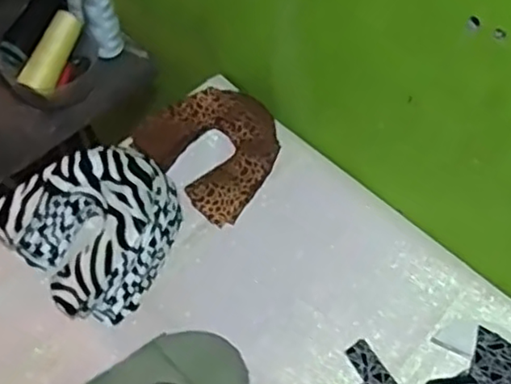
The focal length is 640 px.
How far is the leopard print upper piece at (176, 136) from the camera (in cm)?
80.2
